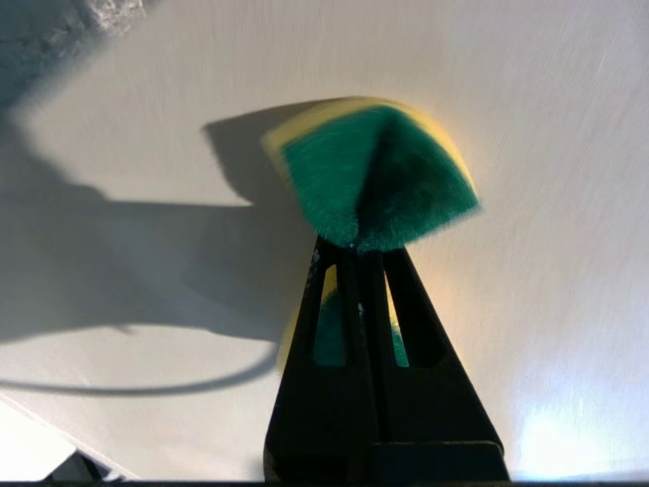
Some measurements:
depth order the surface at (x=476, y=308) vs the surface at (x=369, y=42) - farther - The surface at (x=476, y=308)
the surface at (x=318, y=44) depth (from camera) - 12.9 centimetres
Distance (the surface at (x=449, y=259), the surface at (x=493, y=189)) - 2.7 centimetres
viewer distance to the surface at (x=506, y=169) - 14.1 centimetres
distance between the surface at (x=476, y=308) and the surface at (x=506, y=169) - 5.3 centimetres
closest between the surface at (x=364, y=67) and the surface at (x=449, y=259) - The surface at (x=364, y=67)
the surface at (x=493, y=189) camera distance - 14.5 centimetres
